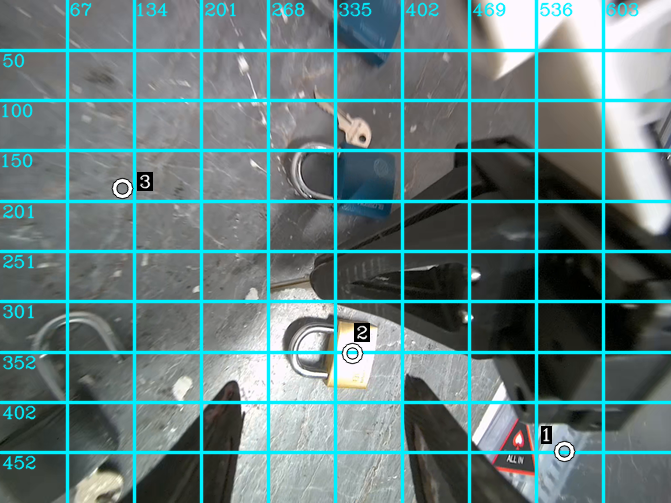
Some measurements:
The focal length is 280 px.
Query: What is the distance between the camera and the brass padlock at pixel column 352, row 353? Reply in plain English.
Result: That's 16.6cm.
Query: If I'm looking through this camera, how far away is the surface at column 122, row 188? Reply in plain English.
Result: The surface at column 122, row 188 sits about 12.1cm away.
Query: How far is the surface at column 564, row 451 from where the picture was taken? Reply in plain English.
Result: 27.6cm from the camera.
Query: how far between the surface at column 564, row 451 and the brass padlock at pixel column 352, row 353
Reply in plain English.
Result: My estimate is 25.7cm.
